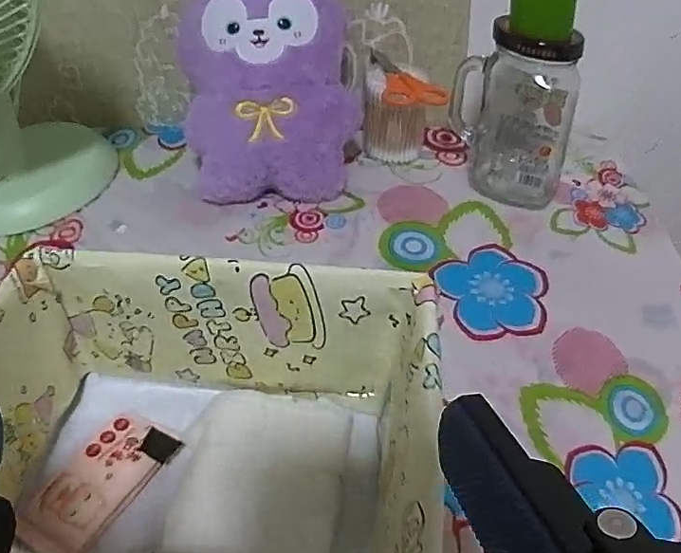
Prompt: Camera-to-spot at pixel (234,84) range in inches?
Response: 16.3 inches

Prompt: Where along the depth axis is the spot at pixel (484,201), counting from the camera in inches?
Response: 18.4 inches

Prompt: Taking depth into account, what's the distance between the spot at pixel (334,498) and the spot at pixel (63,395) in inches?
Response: 6.0 inches

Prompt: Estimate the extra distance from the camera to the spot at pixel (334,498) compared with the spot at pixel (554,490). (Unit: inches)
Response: 6.3 inches

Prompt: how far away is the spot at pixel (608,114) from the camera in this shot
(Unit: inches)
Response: 21.9 inches

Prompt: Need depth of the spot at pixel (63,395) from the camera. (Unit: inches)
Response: 11.0 inches

